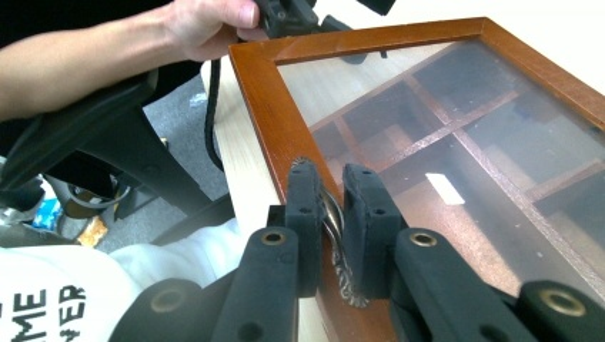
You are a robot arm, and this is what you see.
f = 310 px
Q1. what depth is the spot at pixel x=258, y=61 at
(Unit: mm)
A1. 205 mm.

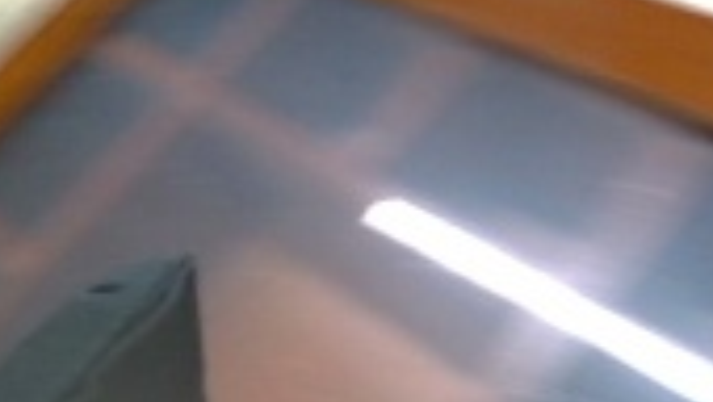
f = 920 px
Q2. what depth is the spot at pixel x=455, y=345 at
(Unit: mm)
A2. 234 mm.

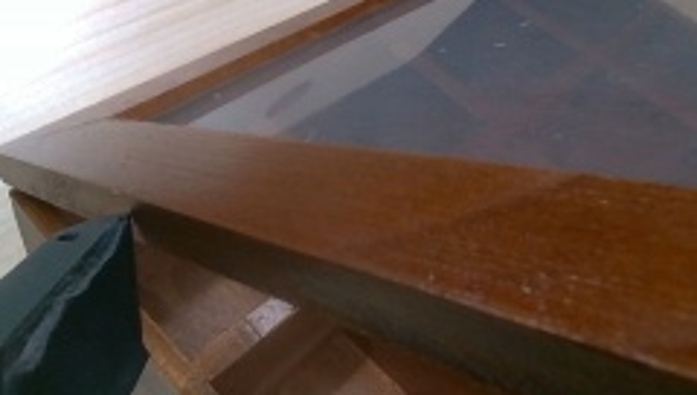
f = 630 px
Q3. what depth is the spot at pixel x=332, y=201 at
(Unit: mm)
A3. 79 mm.

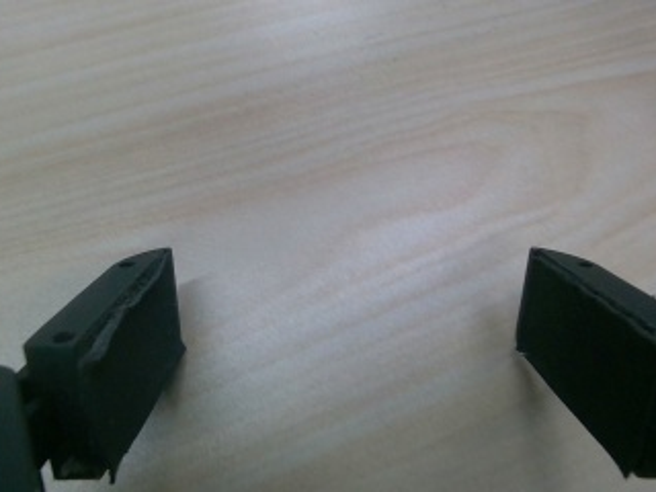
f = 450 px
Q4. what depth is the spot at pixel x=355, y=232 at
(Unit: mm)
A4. 116 mm.

